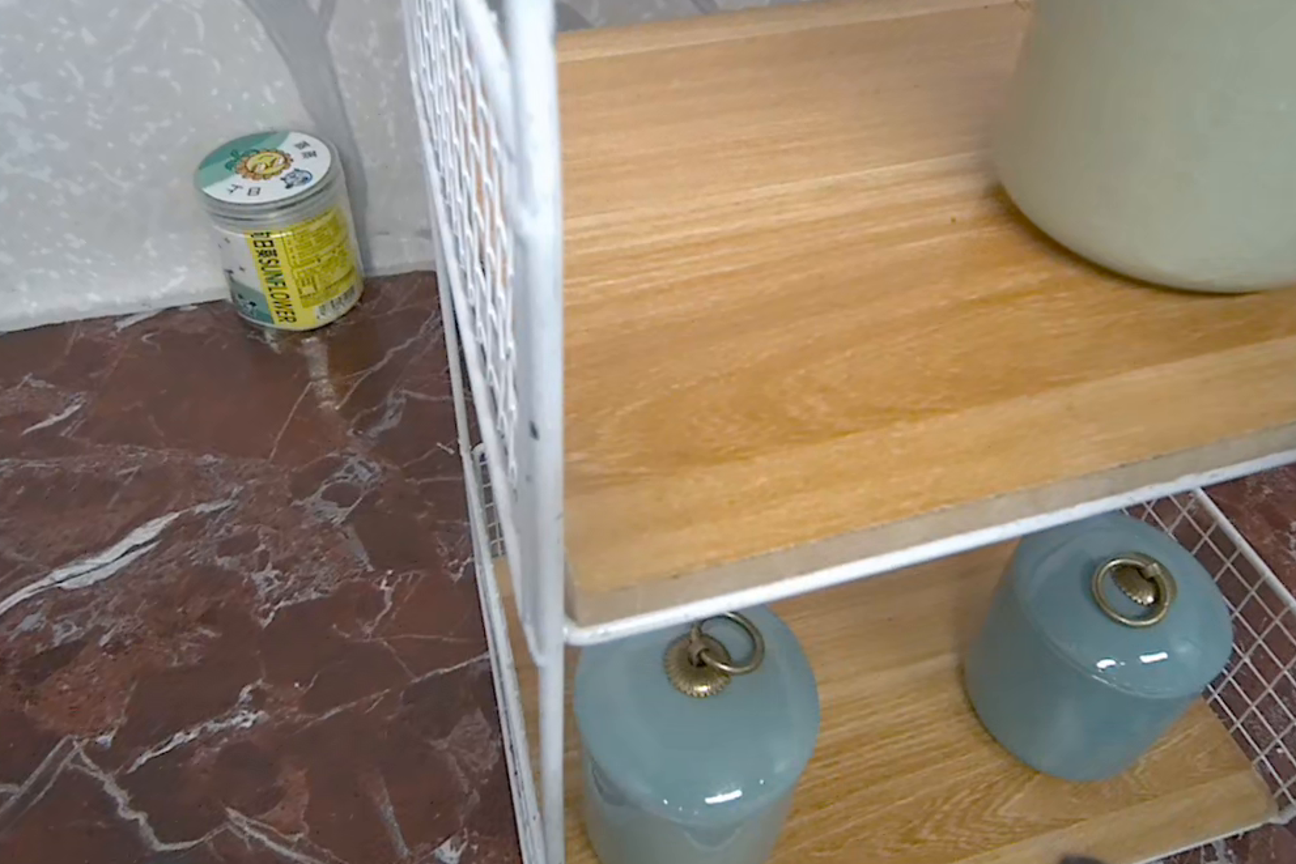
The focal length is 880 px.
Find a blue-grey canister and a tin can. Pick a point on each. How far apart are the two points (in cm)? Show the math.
Blue-grey canister: at (1108, 633), depth ~ 30.9 cm
Tin can: at (271, 181), depth ~ 50.3 cm
Offset across the image ~ 42.0 cm
Depth offset = 50.3 - 30.9 = 19.4 cm
Distance = sqrt(offset across the image**2 + depth offset**2) = sqrt(42.0**2 + 19.4**2) = 46.3 cm
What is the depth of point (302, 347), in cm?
53.9
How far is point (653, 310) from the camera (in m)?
0.18
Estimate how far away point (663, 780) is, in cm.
26.6
